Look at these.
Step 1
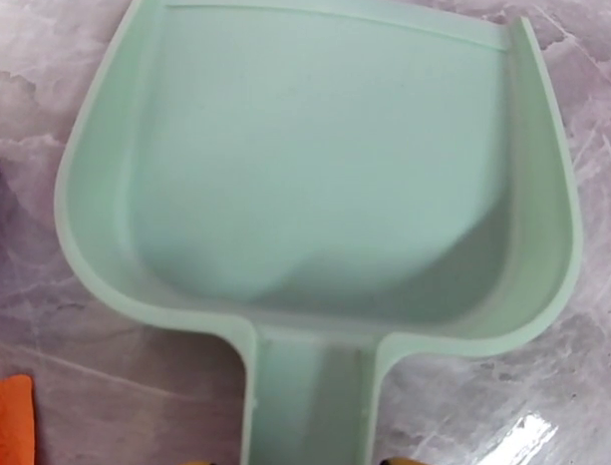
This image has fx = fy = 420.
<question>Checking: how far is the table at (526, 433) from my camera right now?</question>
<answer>109 millimeters</answer>
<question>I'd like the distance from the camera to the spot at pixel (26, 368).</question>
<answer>108 millimeters</answer>
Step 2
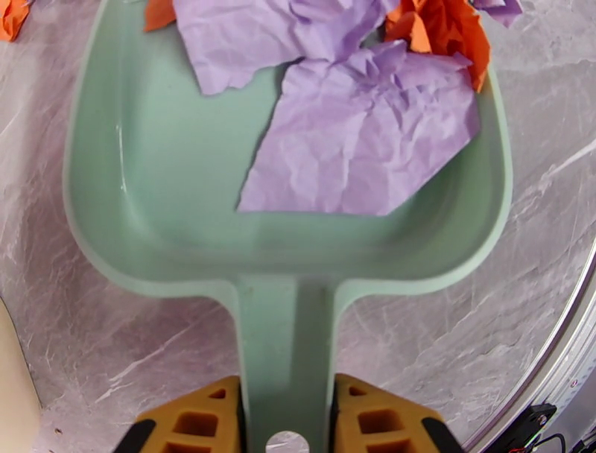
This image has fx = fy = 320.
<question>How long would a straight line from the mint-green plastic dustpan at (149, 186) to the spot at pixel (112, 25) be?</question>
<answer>67 millimeters</answer>
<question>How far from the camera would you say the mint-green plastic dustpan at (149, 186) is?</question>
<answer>104 millimeters</answer>
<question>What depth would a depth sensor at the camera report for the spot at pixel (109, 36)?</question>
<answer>81 millimeters</answer>
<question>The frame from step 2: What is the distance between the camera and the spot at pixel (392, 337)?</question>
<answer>141 millimeters</answer>
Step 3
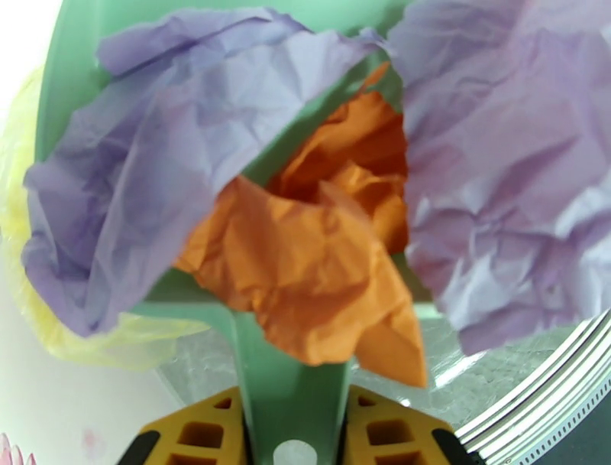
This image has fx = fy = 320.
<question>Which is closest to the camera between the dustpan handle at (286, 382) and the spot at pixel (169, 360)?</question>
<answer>the dustpan handle at (286, 382)</answer>
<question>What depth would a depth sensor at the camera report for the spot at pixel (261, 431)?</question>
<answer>67 millimeters</answer>
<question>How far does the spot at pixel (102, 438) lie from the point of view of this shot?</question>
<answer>334 millimeters</answer>
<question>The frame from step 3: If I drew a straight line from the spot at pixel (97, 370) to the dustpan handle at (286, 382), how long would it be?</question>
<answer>526 millimeters</answer>
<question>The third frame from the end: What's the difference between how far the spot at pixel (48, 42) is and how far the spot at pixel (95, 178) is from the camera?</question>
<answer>28 millimeters</answer>
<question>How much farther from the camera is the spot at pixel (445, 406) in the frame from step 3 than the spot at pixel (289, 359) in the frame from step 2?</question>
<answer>274 millimeters</answer>
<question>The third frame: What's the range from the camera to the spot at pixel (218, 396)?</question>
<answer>80 millimeters</answer>
